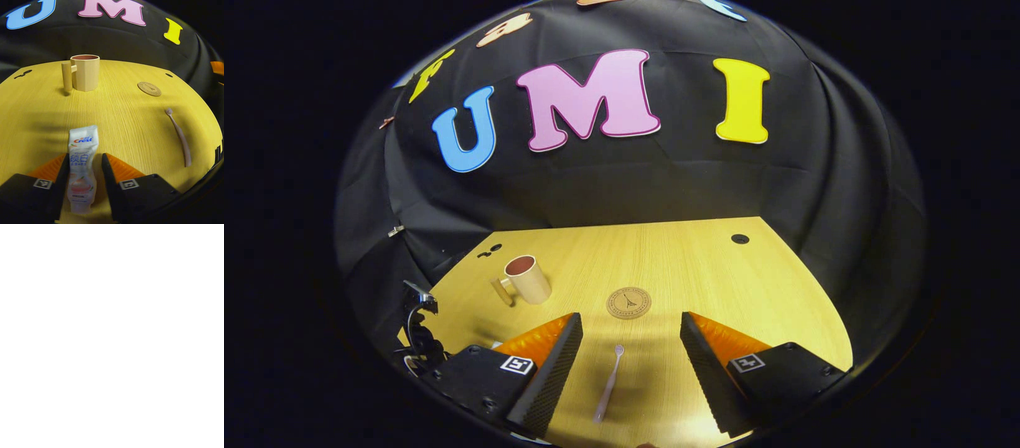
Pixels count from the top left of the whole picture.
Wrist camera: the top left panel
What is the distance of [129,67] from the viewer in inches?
18.86

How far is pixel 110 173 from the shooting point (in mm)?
86

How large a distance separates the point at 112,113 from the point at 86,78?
0.122m

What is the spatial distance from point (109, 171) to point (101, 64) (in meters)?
0.499

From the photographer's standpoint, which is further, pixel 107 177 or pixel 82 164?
pixel 82 164

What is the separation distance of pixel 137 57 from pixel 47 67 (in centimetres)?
53.0

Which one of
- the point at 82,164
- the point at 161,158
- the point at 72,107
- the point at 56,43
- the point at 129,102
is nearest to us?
the point at 82,164

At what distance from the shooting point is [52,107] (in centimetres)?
19.9

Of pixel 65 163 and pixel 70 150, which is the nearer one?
pixel 65 163

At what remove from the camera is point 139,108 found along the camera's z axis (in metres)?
0.247

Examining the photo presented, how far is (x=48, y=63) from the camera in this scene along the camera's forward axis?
1.444ft

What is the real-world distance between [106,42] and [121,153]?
0.569m

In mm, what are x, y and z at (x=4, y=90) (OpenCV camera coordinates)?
(-428, -114, 215)

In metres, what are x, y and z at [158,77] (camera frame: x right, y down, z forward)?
(0.257, -0.199, 0.455)

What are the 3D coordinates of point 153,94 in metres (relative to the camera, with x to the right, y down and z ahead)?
(0.138, -0.064, 0.306)

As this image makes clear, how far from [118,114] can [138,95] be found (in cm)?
11.6

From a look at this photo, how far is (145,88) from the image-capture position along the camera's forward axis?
325 mm

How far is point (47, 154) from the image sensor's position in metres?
0.123

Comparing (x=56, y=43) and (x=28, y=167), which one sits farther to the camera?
(x=56, y=43)

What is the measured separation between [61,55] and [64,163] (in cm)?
60.2

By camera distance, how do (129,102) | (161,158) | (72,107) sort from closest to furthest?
(161,158) < (72,107) < (129,102)

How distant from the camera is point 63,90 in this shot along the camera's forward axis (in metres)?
0.256

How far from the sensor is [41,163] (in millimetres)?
108
